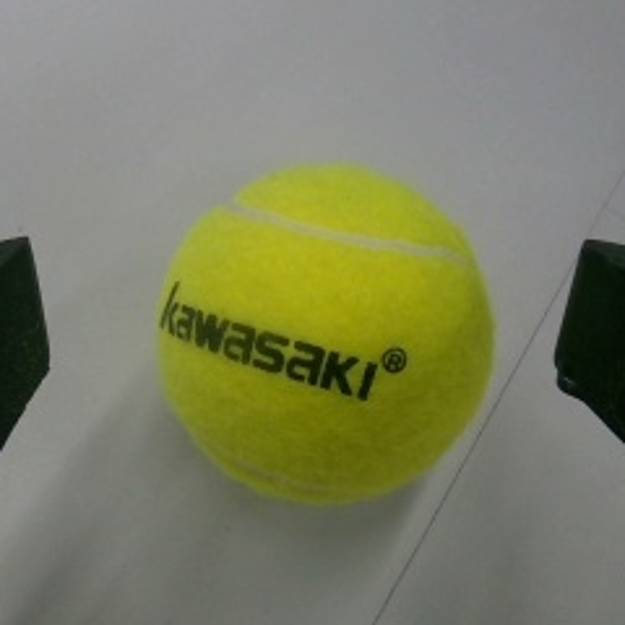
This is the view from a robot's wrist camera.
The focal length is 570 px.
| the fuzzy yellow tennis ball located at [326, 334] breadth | 6 cm |
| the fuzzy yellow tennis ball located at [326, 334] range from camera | 8 cm |
